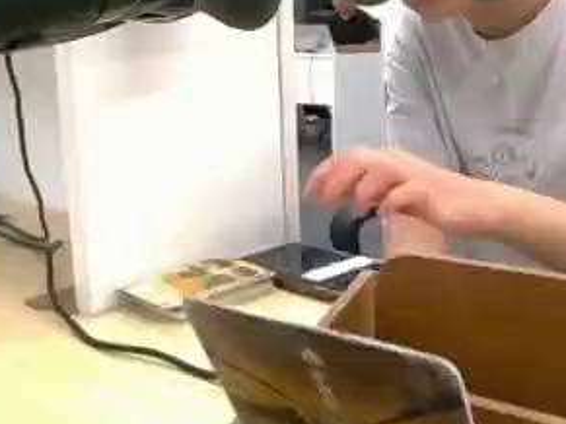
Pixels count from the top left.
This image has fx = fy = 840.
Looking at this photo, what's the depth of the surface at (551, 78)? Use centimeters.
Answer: 72.1 cm
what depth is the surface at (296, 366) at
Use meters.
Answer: 0.138 m
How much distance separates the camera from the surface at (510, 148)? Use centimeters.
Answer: 76.1 cm
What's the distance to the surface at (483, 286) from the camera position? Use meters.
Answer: 0.184 m
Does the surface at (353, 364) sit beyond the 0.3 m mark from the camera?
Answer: no
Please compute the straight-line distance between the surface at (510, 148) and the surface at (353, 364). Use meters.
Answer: 0.669 m
